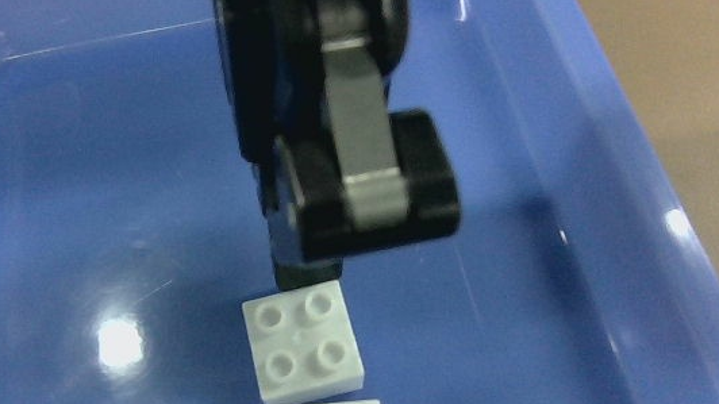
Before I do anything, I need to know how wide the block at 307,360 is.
1.2 inches

